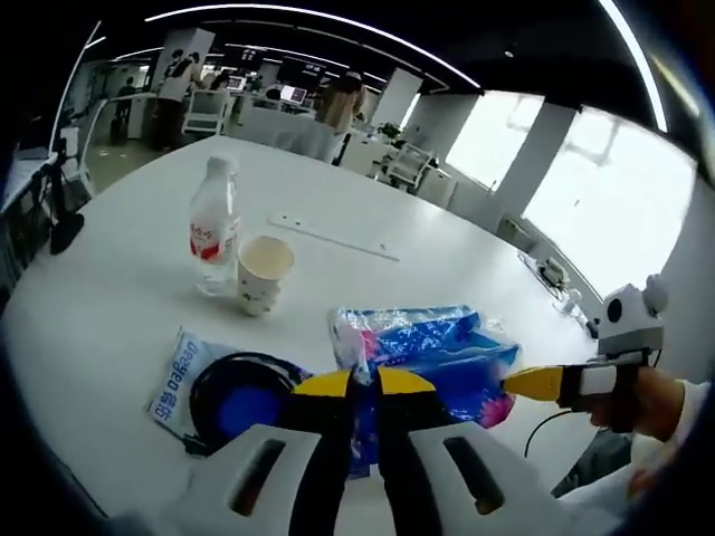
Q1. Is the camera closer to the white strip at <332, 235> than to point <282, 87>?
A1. yes

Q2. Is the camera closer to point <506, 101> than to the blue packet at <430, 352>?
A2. no

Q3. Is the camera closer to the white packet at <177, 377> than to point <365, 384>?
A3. no

